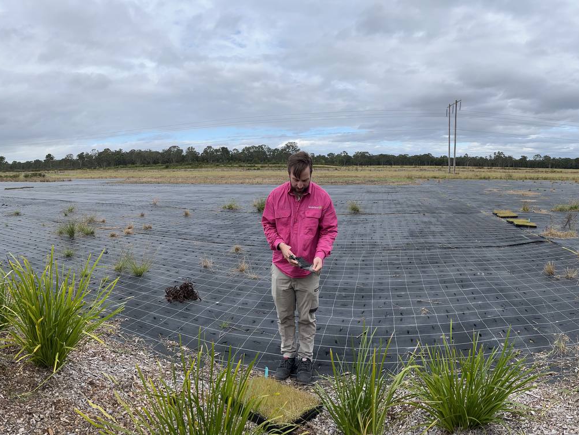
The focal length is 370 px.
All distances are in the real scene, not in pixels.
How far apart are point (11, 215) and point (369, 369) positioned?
43.3 feet

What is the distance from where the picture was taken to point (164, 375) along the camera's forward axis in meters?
3.09

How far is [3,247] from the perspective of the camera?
7740 mm

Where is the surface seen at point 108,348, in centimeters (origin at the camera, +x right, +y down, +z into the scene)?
(-159, 116, 334)

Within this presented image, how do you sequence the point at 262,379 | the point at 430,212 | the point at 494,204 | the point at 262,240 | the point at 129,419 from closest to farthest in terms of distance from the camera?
the point at 129,419 < the point at 262,379 < the point at 262,240 < the point at 430,212 < the point at 494,204

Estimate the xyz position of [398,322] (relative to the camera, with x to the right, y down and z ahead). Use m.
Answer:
(1.18, 1.13, 3.99)

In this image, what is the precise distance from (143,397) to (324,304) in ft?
8.05

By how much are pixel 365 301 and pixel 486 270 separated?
231 centimetres

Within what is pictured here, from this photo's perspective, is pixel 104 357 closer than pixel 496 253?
Yes

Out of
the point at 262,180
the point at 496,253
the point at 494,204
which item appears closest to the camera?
the point at 496,253

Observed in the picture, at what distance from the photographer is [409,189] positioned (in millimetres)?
20871

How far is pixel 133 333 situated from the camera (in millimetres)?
3853

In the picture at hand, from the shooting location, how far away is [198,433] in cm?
180

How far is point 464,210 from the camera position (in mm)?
11823

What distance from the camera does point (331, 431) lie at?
7.74 feet

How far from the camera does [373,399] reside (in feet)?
6.58

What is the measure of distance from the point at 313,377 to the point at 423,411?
35.5 inches

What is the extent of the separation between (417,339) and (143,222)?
29.0 ft

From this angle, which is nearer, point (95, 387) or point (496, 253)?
point (95, 387)

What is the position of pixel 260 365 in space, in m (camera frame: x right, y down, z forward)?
(-0.25, 1.30, 3.30)

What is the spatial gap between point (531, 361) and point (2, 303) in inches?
177

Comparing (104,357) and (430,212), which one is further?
(430,212)

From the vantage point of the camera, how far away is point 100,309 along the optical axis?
3312mm
